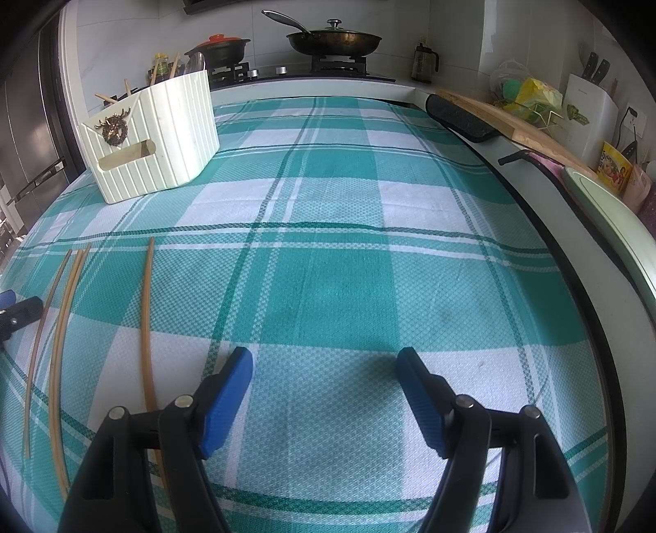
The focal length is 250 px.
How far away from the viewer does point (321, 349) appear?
124 millimetres

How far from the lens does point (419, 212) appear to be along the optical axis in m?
0.198

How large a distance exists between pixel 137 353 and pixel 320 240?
0.471 ft

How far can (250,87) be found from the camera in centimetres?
48.5

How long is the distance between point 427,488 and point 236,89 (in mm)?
773

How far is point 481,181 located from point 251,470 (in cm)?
34.7

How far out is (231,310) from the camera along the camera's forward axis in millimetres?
139

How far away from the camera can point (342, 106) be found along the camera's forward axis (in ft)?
1.476

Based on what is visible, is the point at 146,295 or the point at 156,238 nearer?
the point at 146,295

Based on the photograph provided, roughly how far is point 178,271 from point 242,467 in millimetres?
134

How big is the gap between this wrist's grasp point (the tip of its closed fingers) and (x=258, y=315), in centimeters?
4.2

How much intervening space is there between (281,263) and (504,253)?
0.178 meters

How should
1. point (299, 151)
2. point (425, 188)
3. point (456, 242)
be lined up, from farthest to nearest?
1. point (299, 151)
2. point (425, 188)
3. point (456, 242)

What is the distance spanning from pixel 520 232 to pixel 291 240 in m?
0.219

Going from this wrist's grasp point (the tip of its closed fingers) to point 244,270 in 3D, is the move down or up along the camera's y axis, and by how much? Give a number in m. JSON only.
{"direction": "up", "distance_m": 0.045}

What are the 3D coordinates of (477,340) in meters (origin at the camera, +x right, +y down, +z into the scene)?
(0.089, 0.033, 0.123)

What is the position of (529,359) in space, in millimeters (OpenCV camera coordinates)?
(128, 47, 111)

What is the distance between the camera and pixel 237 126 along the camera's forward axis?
0.374m

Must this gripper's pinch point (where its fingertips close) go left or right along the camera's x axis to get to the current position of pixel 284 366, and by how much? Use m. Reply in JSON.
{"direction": "left", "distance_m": 0.020}

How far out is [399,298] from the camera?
0.143 m

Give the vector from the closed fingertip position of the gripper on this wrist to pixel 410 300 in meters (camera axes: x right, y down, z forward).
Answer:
(0.050, -0.026, 0.013)

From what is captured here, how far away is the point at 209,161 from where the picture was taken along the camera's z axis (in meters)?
0.276

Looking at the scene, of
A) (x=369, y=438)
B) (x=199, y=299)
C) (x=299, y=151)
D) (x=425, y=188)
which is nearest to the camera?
(x=369, y=438)

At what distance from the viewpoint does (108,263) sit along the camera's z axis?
0.545ft

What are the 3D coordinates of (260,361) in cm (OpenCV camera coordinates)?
(-3.2, 3.9, 12.0)

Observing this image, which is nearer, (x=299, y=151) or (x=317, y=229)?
(x=317, y=229)

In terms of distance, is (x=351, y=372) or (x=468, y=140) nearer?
(x=351, y=372)
